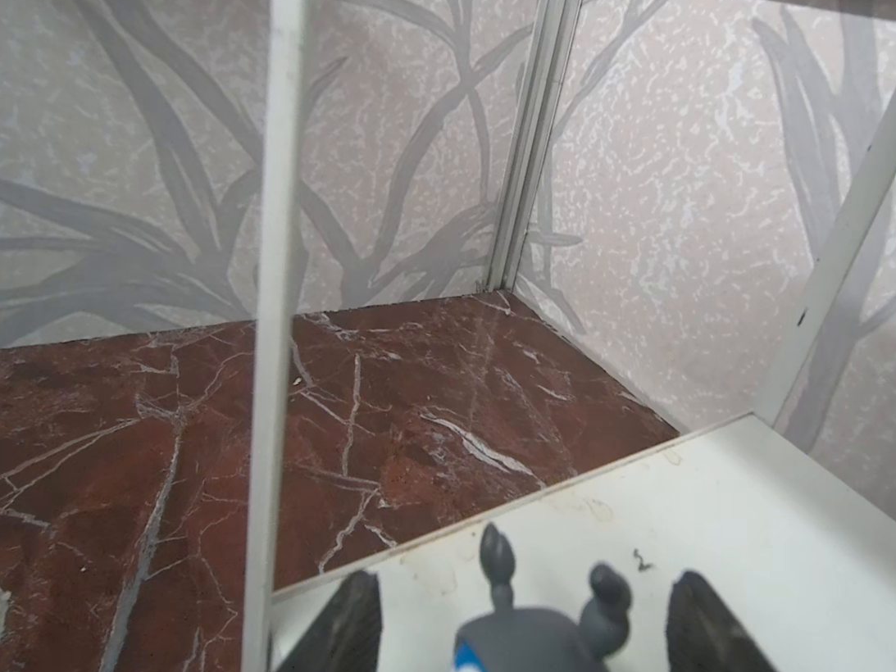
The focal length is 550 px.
1. From this vantage point, how far off is the grey-headed figurine seen at (534, 670)? (Unit: centimeters) Round it. Just the number.
8
